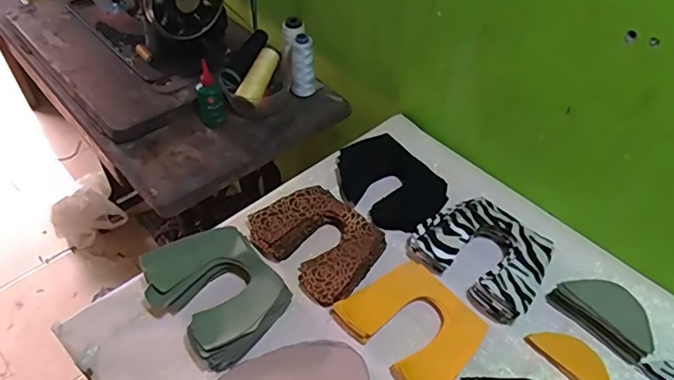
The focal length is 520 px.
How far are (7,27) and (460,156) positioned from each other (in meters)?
0.968

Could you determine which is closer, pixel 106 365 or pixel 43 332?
pixel 106 365

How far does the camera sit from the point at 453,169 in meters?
0.846

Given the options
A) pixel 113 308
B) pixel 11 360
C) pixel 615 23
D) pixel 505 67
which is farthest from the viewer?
pixel 11 360

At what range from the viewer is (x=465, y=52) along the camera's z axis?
2.500 feet

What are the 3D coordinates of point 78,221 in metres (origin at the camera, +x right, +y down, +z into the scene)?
(-0.791, 0.096, 1.586)

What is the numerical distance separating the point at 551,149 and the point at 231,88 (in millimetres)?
519

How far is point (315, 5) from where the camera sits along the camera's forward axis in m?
0.971

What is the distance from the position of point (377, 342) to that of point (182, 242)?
0.274 m

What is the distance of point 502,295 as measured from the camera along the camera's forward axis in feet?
2.024

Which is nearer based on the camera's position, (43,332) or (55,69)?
(55,69)

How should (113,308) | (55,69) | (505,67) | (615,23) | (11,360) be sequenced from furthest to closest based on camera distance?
(11,360), (55,69), (505,67), (113,308), (615,23)

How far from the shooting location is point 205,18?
0.904 meters

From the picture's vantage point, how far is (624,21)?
564 millimetres

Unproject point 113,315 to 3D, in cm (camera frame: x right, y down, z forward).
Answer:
(-27.5, 15.4, 63.5)

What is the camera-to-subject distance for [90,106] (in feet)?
3.038

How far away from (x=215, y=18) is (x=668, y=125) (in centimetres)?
71.8

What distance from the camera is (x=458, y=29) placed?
2.470 feet

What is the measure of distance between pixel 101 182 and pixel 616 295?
4.924ft

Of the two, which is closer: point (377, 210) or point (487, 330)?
point (487, 330)

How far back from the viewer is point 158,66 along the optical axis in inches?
39.03

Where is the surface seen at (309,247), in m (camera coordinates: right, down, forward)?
(-0.039, 0.080, 0.728)

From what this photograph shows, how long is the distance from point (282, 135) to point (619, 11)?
1.708 ft
